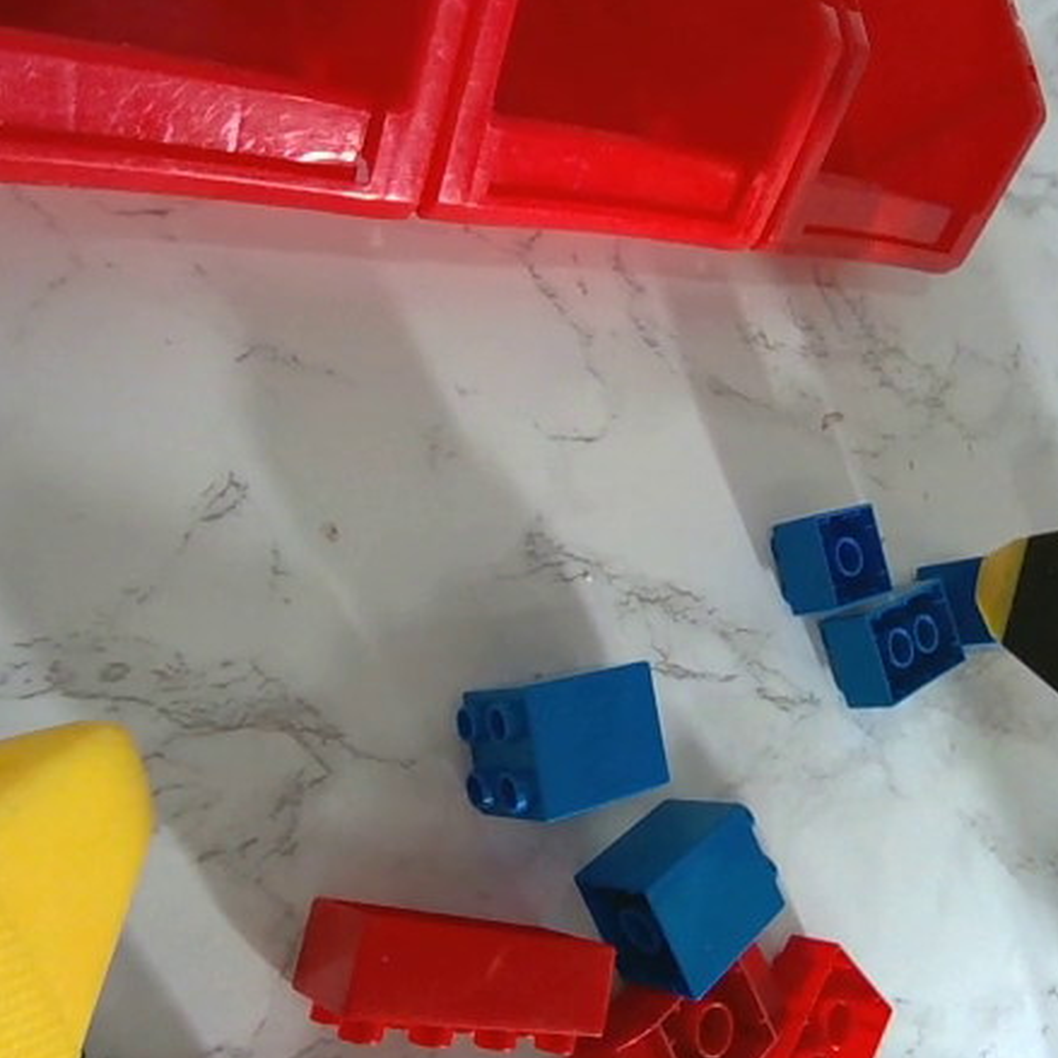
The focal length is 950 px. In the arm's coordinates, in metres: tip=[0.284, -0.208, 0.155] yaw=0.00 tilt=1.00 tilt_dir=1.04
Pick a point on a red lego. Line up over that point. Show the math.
Red lego: at (432, 977)
Spot straight below the gripper: (214, 770)
Gap right in the picture ~ 0.040 m
Gap up in the picture ~ -0.040 m
Picture right, in the arm's axes = (cos(yaw), sin(yaw)) = (cos(0.00), sin(0.00)) = (1.000, 0.000)
Picture up, in the arm's axes = (-sin(yaw), cos(yaw)) = (0.000, 1.000)
Move = gap right * picture right + gap up * picture up = 0.040 * (1.000, 0.000) + (-0.040) * (0.000, 1.000) = (0.040, -0.040) m
Target = tip + move = (0.284, -0.208) + (0.040, -0.040) = (0.324, -0.248) m
Length of the move = sqrt(0.040**2 + (-0.040)**2) = 0.057 m
Already lined up (within 0.02 m)? 0.057 >= 0.02, so no
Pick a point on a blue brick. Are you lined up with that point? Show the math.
Blue brick: at (678, 892)
Spot straight below the gripper: (214, 770)
Gap right in the picture ~ 0.106 m
Gap up in the picture ~ -0.028 m
Picture right, in the arm's axes = (cos(yaw), sin(yaw)) = (cos(0.00), sin(0.00)) = (1.000, 0.000)
Picture up, in the arm's axes = (-sin(yaw), cos(yaw)) = (0.000, 1.000)
Move = gap right * picture right + gap up * picture up = 0.106 * (1.000, 0.000) + (-0.028) * (0.000, 1.000) = (0.106, -0.028) m
Target = tip + move = (0.284, -0.208) + (0.106, -0.028) = (0.390, -0.236) m
Length of the move = sqrt(0.106**2 + (-0.028)**2) = 0.110 m
Lined up (within 0.02 m)? 0.110 >= 0.02, so no
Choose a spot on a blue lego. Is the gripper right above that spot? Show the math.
Blue lego: at (567, 748)
Spot straight below the gripper: (214, 770)
Gap right in the picture ~ 0.071 m
Gap up in the picture ~ 0.006 m
Picture right, in the arm's axes = (cos(yaw), sin(yaw)) = (cos(0.00), sin(0.00)) = (1.000, 0.000)
Picture up, in the arm's axes = (-sin(yaw), cos(yaw)) = (0.000, 1.000)
Move = gap right * picture right + gap up * picture up = 0.071 * (1.000, 0.000) + 0.006 * (0.000, 1.000) = (0.071, 0.006) m
Target = tip + move = (0.284, -0.208) + (0.071, 0.006) = (0.355, -0.202) m
Length of the move = sqrt(0.071**2 + 0.006**2) = 0.071 m
Lined up (within 0.02 m)? 0.071 >= 0.02, so no
